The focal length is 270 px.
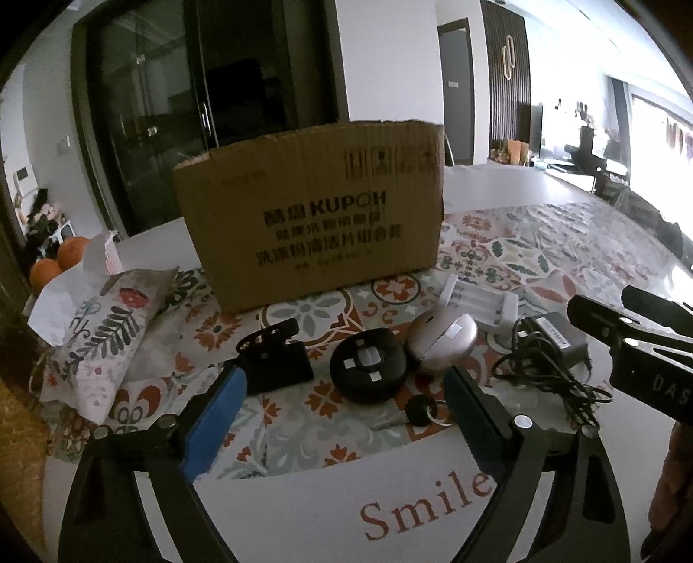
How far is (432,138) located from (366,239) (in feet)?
0.352

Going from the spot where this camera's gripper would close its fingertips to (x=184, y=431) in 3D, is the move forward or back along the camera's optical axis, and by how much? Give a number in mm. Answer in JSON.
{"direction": "back", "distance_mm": 69}

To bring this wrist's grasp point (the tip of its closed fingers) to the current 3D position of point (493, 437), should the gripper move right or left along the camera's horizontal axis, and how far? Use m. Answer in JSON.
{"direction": "right", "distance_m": 0.045}

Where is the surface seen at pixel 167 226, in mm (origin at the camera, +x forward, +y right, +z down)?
(518, -417, -161)

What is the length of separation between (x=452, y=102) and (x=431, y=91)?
6.503ft

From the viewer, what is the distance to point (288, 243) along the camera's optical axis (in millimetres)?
215

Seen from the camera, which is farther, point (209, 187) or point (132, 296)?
point (132, 296)

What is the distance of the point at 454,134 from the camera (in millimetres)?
2706

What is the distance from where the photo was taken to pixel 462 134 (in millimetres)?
2541

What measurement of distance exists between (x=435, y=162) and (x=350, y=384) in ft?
0.618

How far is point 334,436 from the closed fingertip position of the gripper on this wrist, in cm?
6.2

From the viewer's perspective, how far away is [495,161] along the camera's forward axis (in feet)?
6.948

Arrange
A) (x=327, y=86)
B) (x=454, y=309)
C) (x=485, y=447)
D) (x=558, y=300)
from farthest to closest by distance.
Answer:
(x=327, y=86) → (x=558, y=300) → (x=454, y=309) → (x=485, y=447)

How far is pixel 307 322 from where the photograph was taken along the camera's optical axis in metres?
0.238

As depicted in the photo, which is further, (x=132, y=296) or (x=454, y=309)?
(x=132, y=296)

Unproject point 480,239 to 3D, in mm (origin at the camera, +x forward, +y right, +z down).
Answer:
(321, 185, -75)

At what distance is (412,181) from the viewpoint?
0.205 metres

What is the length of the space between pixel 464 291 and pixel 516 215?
270 millimetres

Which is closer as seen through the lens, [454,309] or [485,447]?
[485,447]

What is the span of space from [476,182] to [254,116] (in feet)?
4.258

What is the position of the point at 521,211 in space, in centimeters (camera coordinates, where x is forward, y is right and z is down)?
(39.2, 32.5, -15.2)

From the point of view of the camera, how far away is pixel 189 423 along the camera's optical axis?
65 millimetres

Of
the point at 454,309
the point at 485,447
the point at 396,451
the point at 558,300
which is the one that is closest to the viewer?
the point at 485,447

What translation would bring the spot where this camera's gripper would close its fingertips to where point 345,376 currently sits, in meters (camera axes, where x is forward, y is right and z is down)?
(0.035, 0.001, 0.018)

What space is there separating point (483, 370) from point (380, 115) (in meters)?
1.452

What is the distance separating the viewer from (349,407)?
0.562 ft

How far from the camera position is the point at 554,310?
8.27 inches
